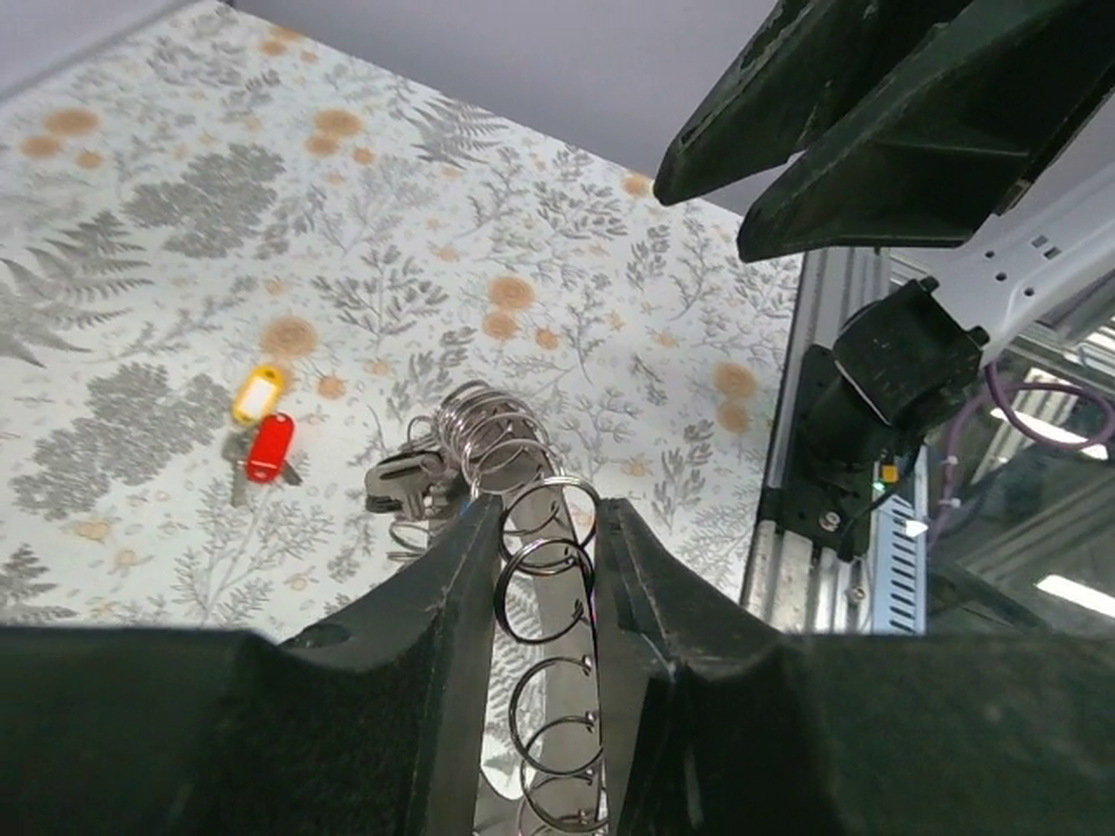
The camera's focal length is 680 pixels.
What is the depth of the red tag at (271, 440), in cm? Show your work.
True size ≈ 4.7 cm
Edge pixels: (258, 481), (281, 413)
Size in the image = √((281 - 258)² + (481 - 413)²) = 72 px
Distance = focal length · true size / size in the image = 680 · 4.7 / 72 = 44.4 cm
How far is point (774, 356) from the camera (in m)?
0.602
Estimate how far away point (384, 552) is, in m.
0.417
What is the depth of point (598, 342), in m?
0.563
